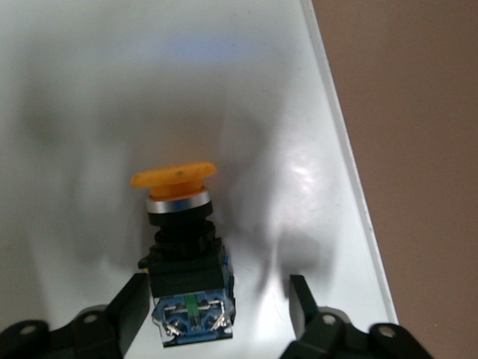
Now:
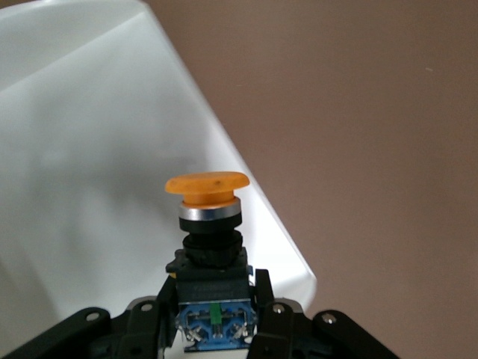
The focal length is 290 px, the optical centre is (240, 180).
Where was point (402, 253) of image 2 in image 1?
[463, 307]
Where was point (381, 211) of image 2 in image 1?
[451, 252]
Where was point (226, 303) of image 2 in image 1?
moved
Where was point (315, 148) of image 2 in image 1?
[393, 158]
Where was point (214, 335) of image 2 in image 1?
moved
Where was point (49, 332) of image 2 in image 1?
on the gripper
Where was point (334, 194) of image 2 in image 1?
[400, 218]
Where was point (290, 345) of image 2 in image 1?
on the gripper
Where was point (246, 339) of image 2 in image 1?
moved
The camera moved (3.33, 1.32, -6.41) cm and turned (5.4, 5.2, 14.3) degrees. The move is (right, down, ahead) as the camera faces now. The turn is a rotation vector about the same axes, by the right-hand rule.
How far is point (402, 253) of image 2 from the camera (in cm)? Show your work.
Match in image 1: (463, 307)
Lens distortion: small
Corrected for the turn = (463, 307) rotated by (-5.4, -5.2, -14.3) degrees = (457, 276)
Disparity in x = 457 - 402 = 55 px
Pixels from centre = 457 - 240 = 217 px
Depth = (focal length * move right - pixels from centre * move ahead) / disparity = (290 * 3.33 - 217 * (-6.41)) / 55 = (965.7 - (-1390.97)) / 55 = 2356.67 / 55 = 42.8 cm
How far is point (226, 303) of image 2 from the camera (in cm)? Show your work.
Match in image 1: it moved, so can't triangulate
Estimated depth: about 13.2 cm
